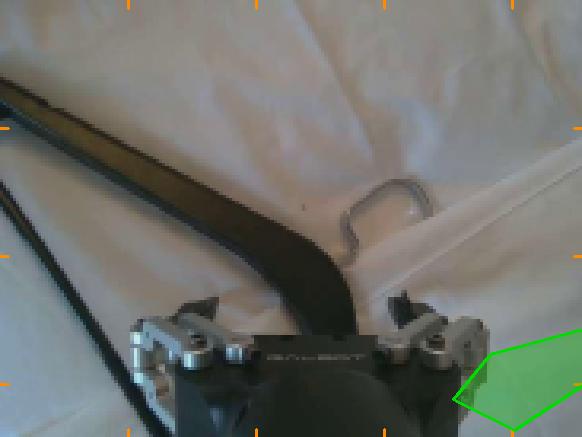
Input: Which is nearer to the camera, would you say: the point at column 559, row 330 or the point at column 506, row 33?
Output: The point at column 559, row 330.
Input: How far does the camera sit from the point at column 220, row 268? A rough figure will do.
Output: 22 centimetres.
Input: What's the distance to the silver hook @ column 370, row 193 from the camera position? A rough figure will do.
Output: 24 centimetres.
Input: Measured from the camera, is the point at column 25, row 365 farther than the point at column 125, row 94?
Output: Nope.
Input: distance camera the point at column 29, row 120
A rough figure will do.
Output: 20 centimetres.
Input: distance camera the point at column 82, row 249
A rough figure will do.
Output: 20 centimetres.
